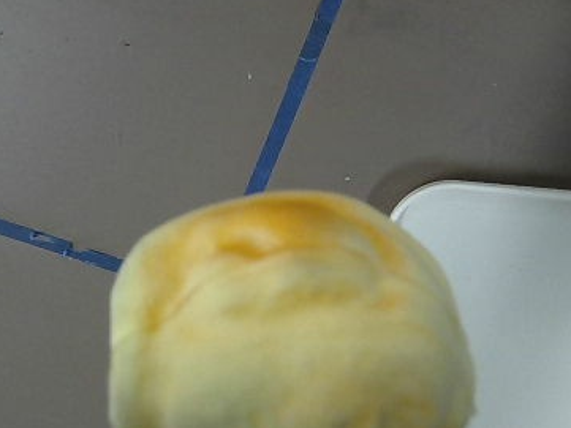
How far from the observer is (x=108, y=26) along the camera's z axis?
37.4 cm

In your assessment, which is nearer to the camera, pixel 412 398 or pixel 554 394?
pixel 412 398

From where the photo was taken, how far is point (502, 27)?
38.4 centimetres

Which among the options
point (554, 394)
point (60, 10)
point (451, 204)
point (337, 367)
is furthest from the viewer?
point (554, 394)

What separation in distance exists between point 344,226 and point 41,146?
288 millimetres

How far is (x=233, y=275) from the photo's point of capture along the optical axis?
5.60 inches

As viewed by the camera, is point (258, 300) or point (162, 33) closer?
point (258, 300)

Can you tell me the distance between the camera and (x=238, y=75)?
15.25 inches

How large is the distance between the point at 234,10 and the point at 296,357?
0.902 ft

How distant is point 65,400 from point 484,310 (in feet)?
0.870

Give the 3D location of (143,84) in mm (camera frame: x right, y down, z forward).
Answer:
(-76, -70, 387)

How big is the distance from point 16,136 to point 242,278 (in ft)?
0.970

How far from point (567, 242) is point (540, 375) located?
0.090 metres

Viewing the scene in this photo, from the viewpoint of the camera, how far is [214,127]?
399 mm

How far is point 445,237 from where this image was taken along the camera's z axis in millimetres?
428

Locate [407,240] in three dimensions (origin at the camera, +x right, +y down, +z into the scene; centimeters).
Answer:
(2.6, 0.6, 16.2)

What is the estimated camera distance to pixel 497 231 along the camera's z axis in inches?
16.83

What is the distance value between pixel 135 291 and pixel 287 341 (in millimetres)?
34

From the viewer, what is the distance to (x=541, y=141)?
410 millimetres

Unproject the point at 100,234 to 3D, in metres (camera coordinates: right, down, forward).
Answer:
(-0.108, 0.012, 0.422)

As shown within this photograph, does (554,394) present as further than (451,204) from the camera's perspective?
Yes

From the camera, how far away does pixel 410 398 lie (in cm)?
13.4

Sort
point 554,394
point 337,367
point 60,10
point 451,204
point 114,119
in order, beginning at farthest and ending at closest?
point 554,394, point 451,204, point 114,119, point 60,10, point 337,367
